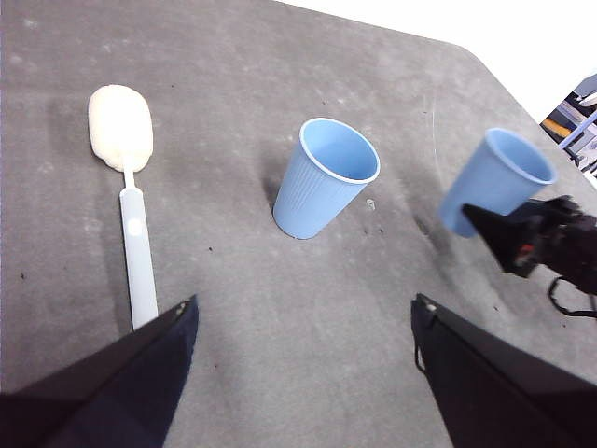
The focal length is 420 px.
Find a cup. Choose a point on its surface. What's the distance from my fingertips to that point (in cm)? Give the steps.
Where the fingertips would meet: at (305, 310), depth ≈ 13.3 cm
Cup: at (310, 207), depth ≈ 40.4 cm
Forward = object depth − fingertip depth = 40.4 − 13.3 = 27.1 cm
Right of the fingertips ≈ 0.5 cm
Down from the fingertips ≈ -4.3 cm
Straight-line distance = √(forward² + right² + down²) = √(27.1² + 0.5² + (-4.3)²) = 27.4 cm
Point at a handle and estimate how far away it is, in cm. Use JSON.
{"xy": [142, 288], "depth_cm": 32.7}
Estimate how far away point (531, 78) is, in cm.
137.4
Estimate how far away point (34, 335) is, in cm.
29.3
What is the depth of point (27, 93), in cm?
41.9
